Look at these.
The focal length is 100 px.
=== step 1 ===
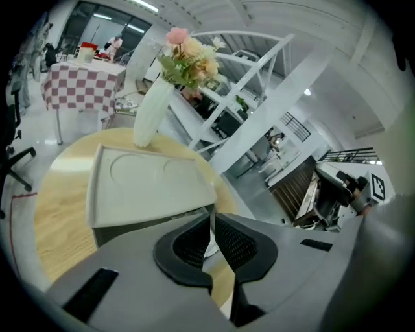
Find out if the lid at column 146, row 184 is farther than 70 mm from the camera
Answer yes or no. yes
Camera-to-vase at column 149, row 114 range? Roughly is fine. approx. 216 mm
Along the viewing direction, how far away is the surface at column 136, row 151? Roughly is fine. approx. 179 mm
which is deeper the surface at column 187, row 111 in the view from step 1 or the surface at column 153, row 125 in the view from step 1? the surface at column 187, row 111 in the view from step 1
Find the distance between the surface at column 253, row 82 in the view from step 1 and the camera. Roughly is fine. approx. 823 mm
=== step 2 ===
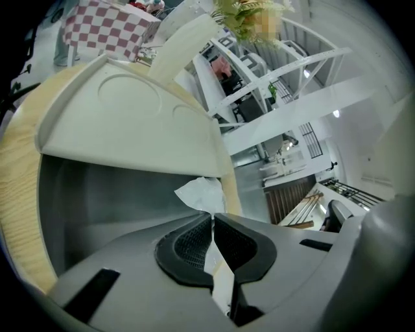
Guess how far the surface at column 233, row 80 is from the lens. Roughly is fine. approx. 1424 mm
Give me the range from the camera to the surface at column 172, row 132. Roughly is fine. approx. 124 mm
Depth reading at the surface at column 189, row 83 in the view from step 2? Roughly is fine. approx. 1474 mm
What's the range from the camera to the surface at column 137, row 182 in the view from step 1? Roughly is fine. approx. 148 mm
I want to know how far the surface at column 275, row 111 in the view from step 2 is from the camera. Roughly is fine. approx. 842 mm
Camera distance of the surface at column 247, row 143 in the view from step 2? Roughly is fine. approx. 1137 mm
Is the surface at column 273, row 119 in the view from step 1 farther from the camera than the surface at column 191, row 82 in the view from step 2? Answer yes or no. no
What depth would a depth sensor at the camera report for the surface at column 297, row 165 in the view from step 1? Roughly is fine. approx. 2171 mm
